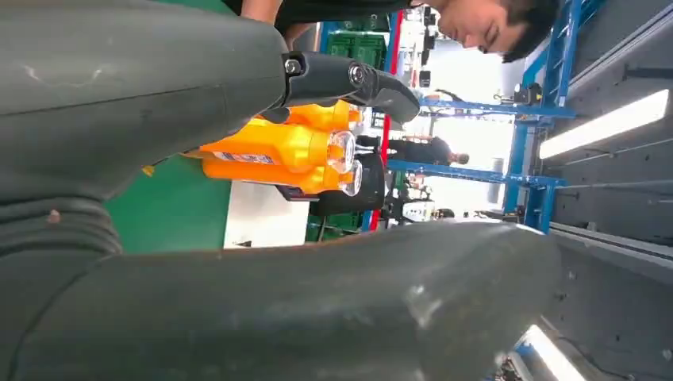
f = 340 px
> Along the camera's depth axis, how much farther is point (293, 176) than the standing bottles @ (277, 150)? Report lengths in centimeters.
approx. 8 cm
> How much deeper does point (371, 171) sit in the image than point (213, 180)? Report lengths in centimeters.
approx. 99 cm
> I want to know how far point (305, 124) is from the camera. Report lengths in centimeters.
approx. 49 cm
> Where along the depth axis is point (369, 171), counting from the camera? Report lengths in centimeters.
approx. 167 cm
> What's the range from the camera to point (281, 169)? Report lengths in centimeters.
approx. 55 cm
